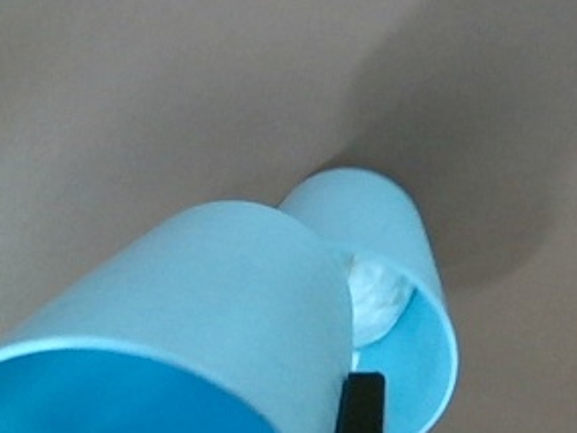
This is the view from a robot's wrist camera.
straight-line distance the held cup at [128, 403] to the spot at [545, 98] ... 174 mm
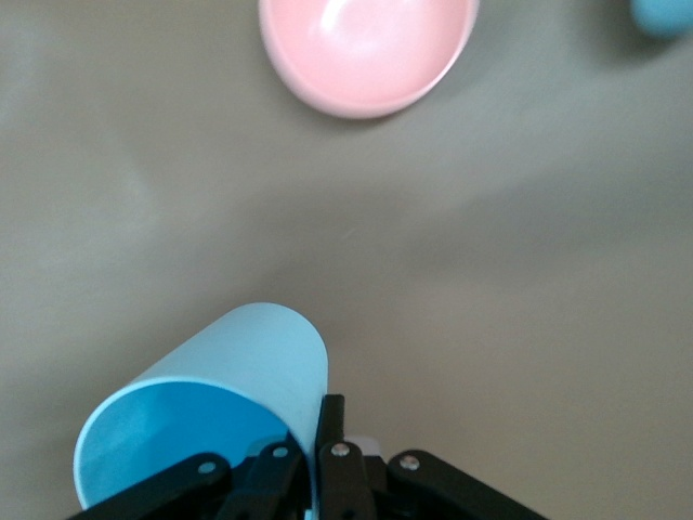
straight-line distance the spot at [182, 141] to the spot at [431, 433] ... 345 mm
